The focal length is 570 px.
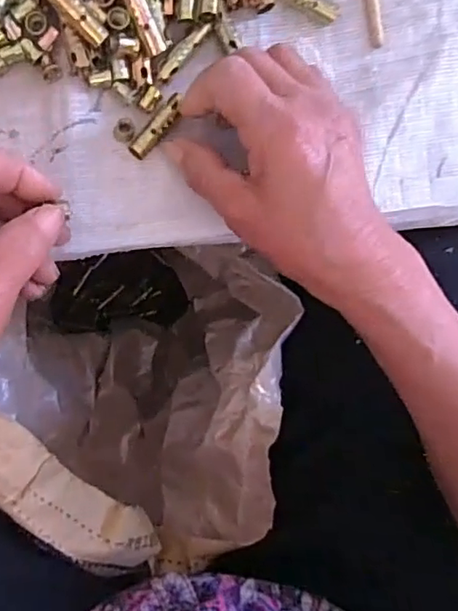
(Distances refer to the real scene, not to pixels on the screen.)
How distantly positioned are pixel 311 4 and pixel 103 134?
13.9 centimetres

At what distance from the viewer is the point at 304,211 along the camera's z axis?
10.89 inches

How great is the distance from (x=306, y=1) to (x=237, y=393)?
24.8 centimetres

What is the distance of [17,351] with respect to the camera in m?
0.373

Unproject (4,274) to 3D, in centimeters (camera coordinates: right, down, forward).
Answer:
(-9.8, -1.3, 23.1)

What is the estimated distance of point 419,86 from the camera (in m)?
0.347

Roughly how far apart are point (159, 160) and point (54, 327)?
0.272m

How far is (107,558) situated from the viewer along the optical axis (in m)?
0.383

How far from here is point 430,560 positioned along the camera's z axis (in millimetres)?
462

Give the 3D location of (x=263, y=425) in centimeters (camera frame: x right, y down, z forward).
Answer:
(1.7, 7.7, 38.4)

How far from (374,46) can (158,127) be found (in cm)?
13.5

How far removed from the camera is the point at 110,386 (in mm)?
559

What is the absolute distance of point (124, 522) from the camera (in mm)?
391

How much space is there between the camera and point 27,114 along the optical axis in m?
0.296

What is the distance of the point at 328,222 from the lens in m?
0.276

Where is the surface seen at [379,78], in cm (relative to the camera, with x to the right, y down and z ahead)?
(8.0, -13.0, 34.4)
